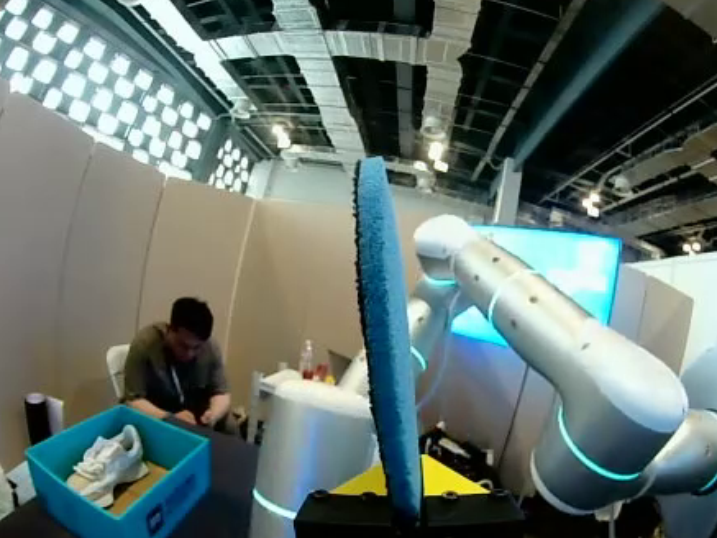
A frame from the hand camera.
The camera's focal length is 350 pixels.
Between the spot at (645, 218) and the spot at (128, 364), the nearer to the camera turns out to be the spot at (128, 364).
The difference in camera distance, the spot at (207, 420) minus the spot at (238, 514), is 77cm.
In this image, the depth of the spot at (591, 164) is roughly 490cm.
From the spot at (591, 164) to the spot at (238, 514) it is 653cm.
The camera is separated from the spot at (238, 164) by 756cm.
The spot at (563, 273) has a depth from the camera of 149cm.
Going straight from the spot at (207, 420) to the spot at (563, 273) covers 185cm.
